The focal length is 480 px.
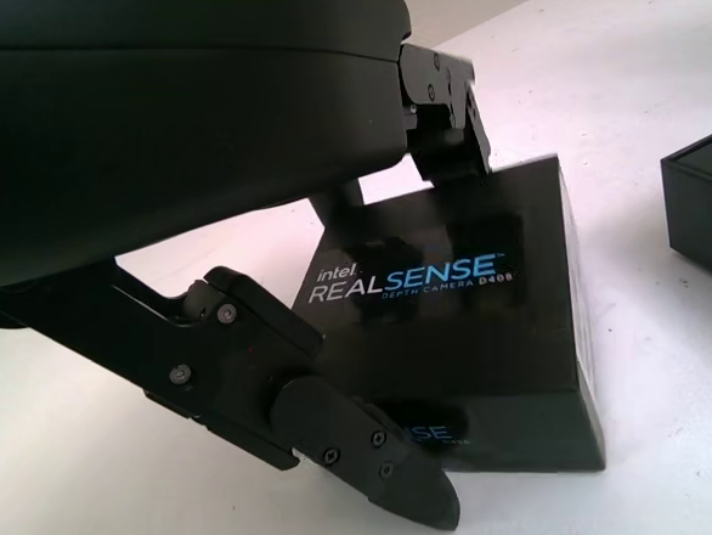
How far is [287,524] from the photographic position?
159 millimetres

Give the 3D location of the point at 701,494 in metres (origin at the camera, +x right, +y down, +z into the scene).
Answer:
(0.091, 0.060, 0.124)

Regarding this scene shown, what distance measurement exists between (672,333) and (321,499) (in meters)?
0.130

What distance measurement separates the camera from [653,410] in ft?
0.471

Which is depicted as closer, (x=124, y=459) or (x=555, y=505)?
(x=555, y=505)

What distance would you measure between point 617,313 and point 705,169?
0.180 ft

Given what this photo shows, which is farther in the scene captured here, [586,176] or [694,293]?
[586,176]

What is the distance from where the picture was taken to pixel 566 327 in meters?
0.111

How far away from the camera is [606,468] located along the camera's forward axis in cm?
13.6

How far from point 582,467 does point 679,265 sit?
8.9 centimetres

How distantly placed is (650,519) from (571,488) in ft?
0.064

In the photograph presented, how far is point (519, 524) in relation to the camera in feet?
0.436

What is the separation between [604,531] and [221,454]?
0.137 m

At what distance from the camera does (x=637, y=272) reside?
17.7cm

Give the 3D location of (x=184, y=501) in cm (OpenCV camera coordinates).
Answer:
(-6.5, 8.9, 18.2)

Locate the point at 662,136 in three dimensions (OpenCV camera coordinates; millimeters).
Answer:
(147, -63, 224)

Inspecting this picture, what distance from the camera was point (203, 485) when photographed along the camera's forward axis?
184 mm

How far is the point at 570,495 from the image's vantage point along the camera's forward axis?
13.4cm

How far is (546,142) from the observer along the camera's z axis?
0.262 m

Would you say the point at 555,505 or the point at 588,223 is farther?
the point at 588,223

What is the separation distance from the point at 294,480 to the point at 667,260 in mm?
160
